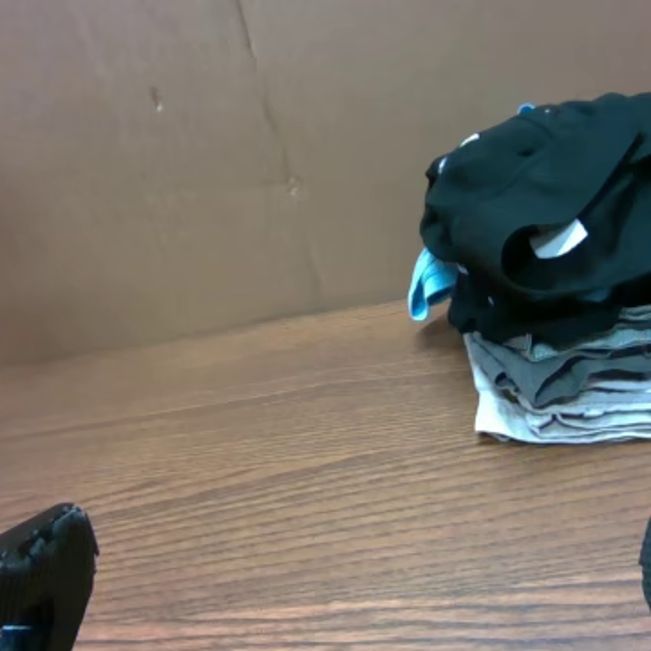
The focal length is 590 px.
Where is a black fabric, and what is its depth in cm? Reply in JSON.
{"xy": [603, 161], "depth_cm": 35.6}
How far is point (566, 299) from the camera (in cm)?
36.7
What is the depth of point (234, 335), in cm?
64.8
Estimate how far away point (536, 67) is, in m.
0.541
